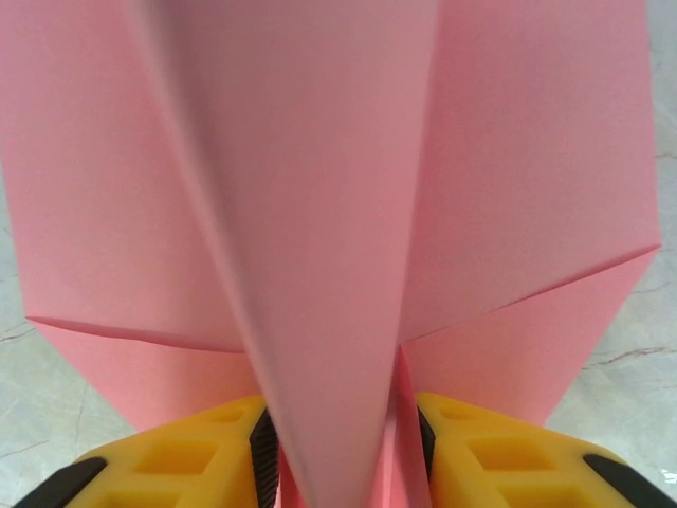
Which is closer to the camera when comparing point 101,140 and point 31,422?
point 101,140

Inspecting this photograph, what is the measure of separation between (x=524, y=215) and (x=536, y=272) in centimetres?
1.2

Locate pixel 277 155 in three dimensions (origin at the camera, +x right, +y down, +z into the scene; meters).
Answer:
(-0.009, -0.017, 0.069)

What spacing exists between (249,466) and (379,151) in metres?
0.056

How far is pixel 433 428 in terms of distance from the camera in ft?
0.231

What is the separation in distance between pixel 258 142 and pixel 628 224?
6.8 centimetres

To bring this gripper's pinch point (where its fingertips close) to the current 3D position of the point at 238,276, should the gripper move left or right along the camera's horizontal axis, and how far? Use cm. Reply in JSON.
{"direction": "left", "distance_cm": 1.9}

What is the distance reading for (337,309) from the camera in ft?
0.250

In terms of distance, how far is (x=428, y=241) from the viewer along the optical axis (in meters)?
0.076

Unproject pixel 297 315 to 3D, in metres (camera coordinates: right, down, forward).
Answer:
(-0.007, 0.011, 0.076)

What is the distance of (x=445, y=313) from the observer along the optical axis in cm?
8.0

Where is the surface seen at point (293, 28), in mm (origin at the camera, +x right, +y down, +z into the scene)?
(-6, -34, 62)

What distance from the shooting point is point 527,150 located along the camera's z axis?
71mm

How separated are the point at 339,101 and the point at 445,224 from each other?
0.094ft

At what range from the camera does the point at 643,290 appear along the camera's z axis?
0.265ft

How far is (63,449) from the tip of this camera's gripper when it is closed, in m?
0.066

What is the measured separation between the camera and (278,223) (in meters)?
0.072

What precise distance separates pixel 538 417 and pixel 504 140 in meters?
0.059

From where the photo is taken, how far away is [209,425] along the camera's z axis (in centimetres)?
7.3

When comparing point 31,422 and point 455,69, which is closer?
point 455,69

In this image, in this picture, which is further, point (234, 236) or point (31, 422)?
point (31, 422)

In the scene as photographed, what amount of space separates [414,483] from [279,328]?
4.0 centimetres

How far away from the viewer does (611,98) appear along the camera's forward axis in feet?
0.226

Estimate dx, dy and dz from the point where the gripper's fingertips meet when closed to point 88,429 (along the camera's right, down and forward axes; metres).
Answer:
(-0.058, 0.005, 0.002)
